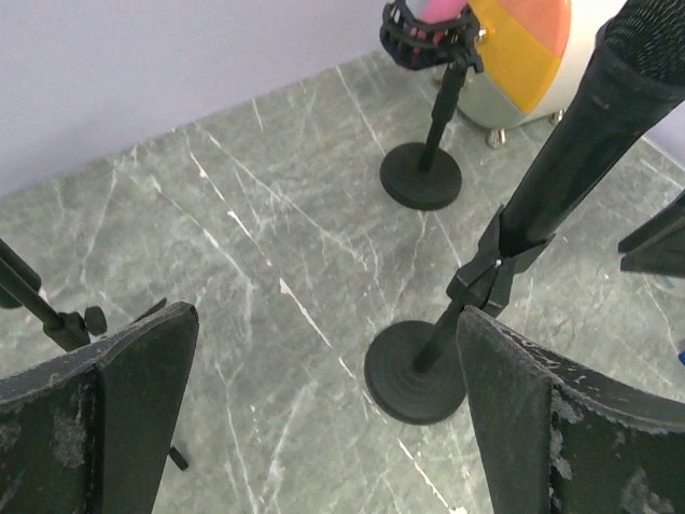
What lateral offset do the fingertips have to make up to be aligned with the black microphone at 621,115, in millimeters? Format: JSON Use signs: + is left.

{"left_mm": -131}

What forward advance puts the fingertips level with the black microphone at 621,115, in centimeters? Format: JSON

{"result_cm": 10.3}

